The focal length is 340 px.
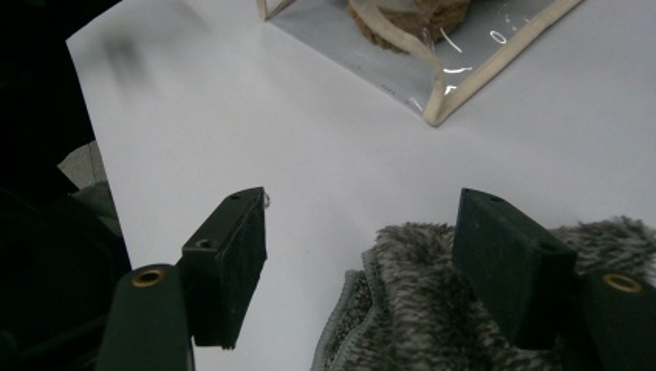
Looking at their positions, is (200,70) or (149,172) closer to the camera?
(149,172)

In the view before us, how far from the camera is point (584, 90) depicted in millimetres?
185

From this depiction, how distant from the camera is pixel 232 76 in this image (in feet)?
1.028

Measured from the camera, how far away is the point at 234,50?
1.118 ft

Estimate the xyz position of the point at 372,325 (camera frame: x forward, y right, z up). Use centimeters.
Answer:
(14.1, 1.9, -5.9)

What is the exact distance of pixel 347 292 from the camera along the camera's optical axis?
16.1 centimetres

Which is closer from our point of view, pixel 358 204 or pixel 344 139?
pixel 358 204

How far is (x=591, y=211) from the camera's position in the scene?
0.493ft

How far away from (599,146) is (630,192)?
0.028 m

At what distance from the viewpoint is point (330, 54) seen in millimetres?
282

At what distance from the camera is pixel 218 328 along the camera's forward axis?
0.229 ft

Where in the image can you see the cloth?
[418, 308]

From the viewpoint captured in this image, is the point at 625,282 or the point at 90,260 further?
the point at 90,260

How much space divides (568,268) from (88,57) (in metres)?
0.581

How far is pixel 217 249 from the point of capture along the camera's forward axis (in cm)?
6.8

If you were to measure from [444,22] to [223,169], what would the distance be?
7.40 inches

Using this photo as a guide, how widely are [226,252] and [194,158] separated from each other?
21.5 centimetres

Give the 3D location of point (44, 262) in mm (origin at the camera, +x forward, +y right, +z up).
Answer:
(313, -266, -72)
